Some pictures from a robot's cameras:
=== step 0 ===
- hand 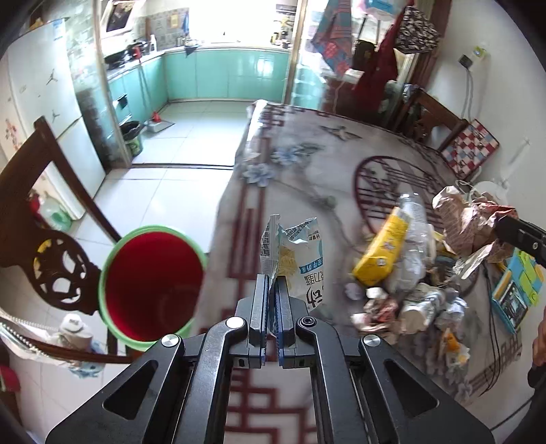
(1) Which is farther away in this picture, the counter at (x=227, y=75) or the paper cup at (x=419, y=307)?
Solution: The counter
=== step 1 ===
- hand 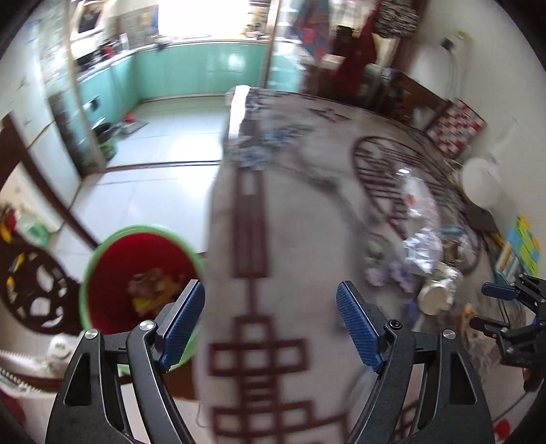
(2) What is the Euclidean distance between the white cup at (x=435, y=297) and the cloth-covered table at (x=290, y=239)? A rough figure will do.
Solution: 218 millimeters
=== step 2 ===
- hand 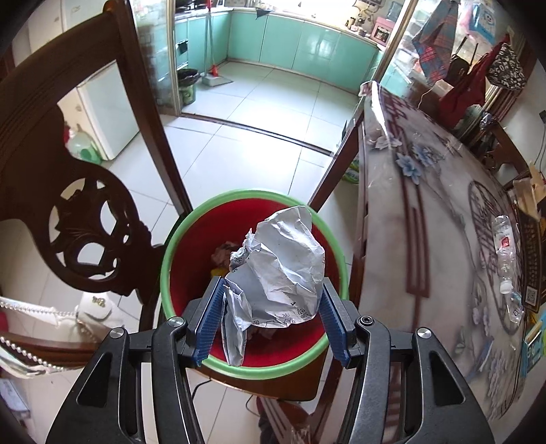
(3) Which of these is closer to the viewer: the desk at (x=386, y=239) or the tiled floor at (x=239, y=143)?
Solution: The desk
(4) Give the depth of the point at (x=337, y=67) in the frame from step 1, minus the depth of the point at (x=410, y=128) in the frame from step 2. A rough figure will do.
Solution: 450 millimeters
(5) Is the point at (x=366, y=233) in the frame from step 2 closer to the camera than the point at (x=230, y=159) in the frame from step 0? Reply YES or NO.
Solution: YES
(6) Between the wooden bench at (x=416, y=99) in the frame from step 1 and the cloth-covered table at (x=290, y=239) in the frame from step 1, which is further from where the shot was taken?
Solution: The wooden bench
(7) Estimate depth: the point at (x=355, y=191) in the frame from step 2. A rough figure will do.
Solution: 1227 millimeters
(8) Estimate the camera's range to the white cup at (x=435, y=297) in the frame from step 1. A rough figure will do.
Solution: 200 millimeters
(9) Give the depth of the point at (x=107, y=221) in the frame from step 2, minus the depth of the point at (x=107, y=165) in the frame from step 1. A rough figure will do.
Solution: -1039 millimeters
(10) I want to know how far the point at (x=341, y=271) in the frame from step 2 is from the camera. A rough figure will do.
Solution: 263 millimeters
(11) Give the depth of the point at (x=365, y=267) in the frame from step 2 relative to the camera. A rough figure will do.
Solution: 221 millimeters
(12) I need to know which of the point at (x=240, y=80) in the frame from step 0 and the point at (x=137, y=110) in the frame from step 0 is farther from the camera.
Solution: The point at (x=240, y=80) in the frame from step 0
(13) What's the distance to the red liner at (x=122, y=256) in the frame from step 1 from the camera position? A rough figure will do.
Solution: 325 millimeters
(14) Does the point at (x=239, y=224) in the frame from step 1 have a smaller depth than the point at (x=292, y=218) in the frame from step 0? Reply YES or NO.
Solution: YES
